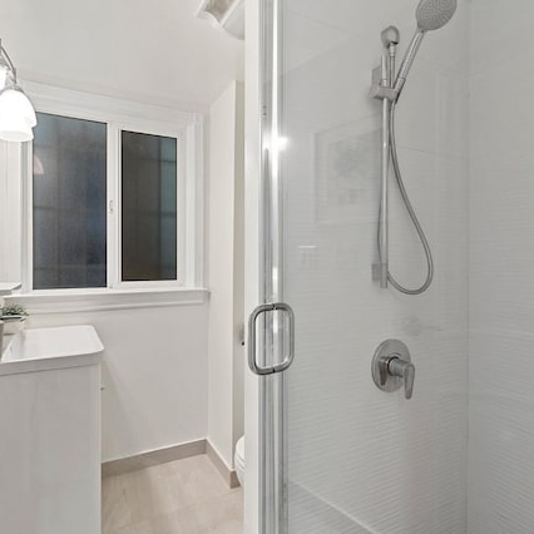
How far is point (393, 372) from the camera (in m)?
1.061
